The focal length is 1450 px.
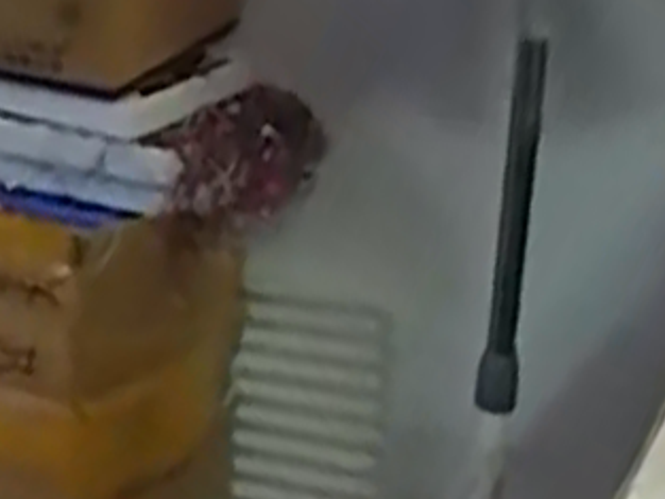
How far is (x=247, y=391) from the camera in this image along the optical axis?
184.2 cm

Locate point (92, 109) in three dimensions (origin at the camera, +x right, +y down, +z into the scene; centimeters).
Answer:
(-24.8, -14.5, 148.9)

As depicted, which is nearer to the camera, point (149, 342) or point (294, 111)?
point (149, 342)

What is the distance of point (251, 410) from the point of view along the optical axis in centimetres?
184.6

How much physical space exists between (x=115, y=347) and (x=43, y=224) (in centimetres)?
15.5

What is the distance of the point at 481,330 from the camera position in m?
1.521

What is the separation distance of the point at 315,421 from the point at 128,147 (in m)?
0.474

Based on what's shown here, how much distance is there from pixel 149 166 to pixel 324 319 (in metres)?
0.355

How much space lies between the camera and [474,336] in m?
1.525

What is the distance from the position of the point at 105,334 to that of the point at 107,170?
0.171 metres

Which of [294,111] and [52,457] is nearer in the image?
[52,457]

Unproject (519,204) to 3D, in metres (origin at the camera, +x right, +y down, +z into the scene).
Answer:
(0.179, -0.042, 1.420)

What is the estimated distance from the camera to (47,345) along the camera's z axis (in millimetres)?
1426

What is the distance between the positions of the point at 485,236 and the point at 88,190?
418 millimetres

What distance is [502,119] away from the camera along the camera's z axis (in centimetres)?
137.4

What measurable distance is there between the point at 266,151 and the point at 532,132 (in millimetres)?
287

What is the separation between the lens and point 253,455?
1.856 m

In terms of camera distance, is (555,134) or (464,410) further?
(464,410)

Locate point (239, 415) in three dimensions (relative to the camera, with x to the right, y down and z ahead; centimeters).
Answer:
(-12.0, 21.3, 185.3)

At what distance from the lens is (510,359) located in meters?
1.511

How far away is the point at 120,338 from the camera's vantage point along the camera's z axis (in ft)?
4.910
